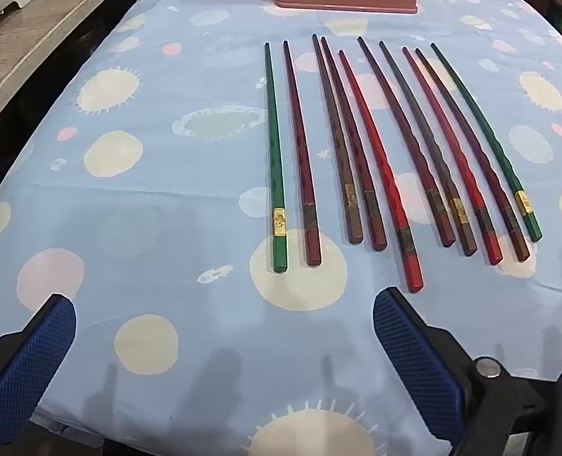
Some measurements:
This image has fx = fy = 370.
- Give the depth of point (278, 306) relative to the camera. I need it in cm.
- approximately 19.3 centimetres
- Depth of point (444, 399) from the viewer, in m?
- approximately 0.074 metres
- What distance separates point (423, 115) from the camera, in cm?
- approximately 27.2 centimetres
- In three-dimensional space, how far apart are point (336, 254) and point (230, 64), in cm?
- approximately 20.9 centimetres
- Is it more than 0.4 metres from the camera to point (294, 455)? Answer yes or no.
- no
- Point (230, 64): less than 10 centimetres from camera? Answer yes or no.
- no
